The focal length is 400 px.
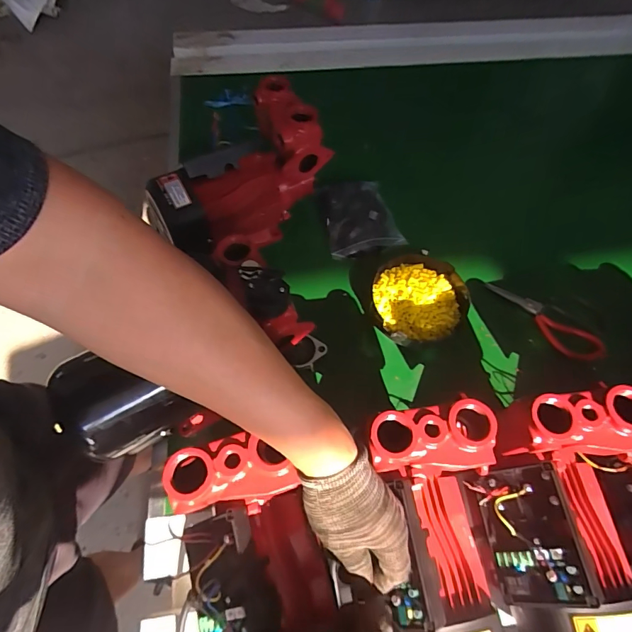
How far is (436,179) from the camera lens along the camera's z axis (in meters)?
1.025

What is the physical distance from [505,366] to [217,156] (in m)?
0.521

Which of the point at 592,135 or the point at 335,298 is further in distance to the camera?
the point at 592,135

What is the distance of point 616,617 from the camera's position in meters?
0.362

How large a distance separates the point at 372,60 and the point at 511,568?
0.930 meters

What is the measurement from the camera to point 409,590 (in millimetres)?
359

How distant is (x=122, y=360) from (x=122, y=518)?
3.607 ft

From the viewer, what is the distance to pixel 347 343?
60.7 centimetres

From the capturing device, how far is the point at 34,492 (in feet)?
1.330

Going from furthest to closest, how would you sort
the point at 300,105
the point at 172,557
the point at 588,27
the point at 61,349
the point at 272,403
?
the point at 61,349, the point at 588,27, the point at 300,105, the point at 172,557, the point at 272,403

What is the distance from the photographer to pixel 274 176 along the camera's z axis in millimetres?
588

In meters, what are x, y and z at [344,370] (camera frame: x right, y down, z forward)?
(0.043, 0.082, 0.598)

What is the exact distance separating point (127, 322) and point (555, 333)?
1.974 ft

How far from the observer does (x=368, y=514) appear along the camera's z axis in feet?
1.039

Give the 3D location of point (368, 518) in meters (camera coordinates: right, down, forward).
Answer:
(0.041, 0.160, 0.317)

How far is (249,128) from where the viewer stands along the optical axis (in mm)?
780

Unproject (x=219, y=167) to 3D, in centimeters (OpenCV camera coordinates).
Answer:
(-13.9, -21.3, 57.5)

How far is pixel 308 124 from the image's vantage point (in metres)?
0.512

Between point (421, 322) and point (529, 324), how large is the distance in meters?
0.179

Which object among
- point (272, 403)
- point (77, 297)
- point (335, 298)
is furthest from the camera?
point (335, 298)

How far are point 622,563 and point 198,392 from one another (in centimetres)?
44.6

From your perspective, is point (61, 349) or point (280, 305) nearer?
point (280, 305)
